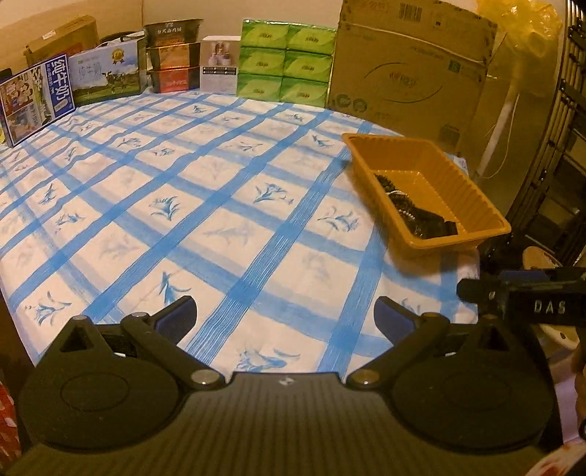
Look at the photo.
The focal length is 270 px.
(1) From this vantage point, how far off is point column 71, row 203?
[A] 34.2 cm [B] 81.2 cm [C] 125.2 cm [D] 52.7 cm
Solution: A
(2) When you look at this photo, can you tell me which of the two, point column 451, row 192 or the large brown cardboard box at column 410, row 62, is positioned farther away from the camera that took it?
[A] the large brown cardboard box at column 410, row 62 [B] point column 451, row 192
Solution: A
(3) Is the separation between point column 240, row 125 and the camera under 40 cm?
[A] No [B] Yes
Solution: A
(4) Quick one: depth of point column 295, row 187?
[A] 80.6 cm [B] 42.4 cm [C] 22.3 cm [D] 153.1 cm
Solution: B
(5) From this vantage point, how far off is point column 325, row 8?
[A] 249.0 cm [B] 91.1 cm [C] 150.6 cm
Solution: B
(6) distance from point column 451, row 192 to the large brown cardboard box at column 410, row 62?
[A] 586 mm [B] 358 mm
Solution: B
